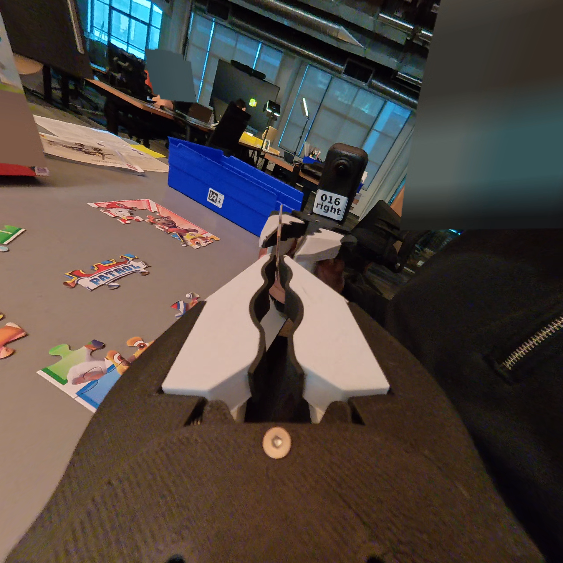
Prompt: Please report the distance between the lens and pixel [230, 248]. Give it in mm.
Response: 431 mm

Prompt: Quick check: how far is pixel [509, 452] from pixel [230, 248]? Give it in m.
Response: 0.405 m

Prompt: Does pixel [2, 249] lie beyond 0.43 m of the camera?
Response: No

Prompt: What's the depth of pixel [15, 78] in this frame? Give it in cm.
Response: 29.8 cm

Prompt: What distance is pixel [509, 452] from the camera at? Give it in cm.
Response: 15.2 cm

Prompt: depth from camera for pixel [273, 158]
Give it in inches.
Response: 66.1 in

